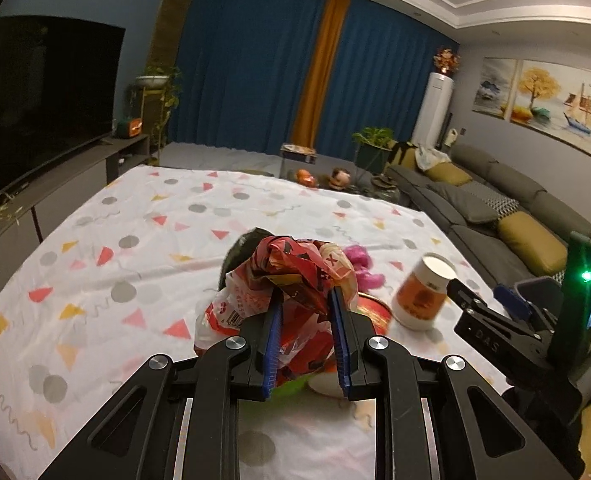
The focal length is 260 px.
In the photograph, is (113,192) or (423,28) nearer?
(113,192)

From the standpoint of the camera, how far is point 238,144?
304.6 cm

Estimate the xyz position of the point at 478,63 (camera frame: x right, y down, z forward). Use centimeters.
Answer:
(228.9, -223.0, 200.7)

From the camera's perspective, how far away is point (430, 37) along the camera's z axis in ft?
7.485

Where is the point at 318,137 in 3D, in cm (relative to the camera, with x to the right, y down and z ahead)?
(29.2, -130.8, 308.3)

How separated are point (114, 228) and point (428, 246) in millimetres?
573

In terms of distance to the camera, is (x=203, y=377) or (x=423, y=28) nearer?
(x=203, y=377)

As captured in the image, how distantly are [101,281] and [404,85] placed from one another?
3.632 metres

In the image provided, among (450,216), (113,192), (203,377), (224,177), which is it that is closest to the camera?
(203,377)

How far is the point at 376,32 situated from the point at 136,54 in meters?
2.754

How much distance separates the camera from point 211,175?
21.53 inches

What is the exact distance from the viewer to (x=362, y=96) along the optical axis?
280.3cm

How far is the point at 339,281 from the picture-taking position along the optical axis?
11.0 centimetres

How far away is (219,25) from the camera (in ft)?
7.119

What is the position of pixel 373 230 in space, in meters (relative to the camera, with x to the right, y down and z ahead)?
(0.151, -0.018, 0.479)

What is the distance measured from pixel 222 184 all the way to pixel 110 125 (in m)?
1.646

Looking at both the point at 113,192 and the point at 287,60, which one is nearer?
the point at 113,192

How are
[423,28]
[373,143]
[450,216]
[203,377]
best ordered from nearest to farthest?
[203,377]
[373,143]
[450,216]
[423,28]

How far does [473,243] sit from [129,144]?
2367mm

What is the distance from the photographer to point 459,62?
2350 millimetres

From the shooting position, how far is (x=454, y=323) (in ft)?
0.970

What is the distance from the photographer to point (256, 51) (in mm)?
2425

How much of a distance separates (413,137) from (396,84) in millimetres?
762
